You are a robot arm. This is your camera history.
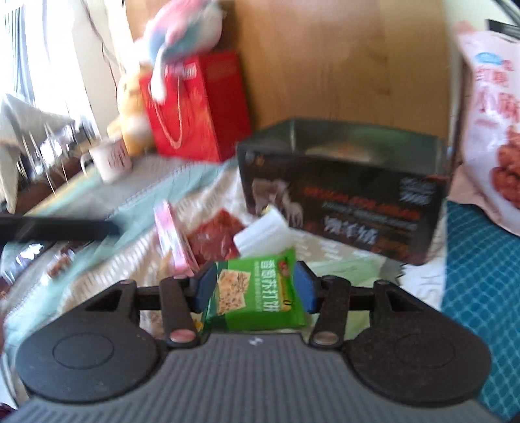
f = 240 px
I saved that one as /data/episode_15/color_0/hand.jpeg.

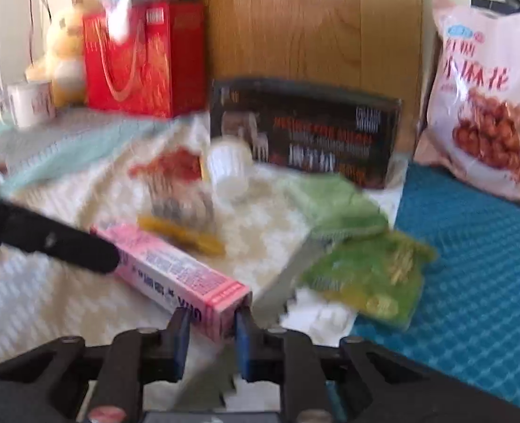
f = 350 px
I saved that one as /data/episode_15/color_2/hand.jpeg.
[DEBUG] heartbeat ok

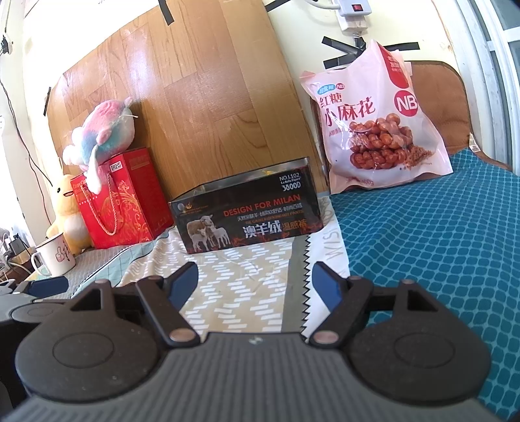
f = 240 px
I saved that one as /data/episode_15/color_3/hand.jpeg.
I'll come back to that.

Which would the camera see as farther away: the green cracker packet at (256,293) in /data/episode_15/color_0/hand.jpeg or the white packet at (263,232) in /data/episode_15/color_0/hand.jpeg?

The white packet

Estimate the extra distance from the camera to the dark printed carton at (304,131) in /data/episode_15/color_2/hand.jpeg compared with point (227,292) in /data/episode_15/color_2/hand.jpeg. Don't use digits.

Eight inches

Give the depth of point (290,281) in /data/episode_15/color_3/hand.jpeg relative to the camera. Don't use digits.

Eight inches

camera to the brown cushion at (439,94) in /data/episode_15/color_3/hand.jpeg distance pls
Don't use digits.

Fourteen inches

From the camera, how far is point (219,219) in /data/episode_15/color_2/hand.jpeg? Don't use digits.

Eleven inches

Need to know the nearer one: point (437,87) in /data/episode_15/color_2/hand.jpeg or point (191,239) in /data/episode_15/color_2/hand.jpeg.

Point (191,239) in /data/episode_15/color_2/hand.jpeg

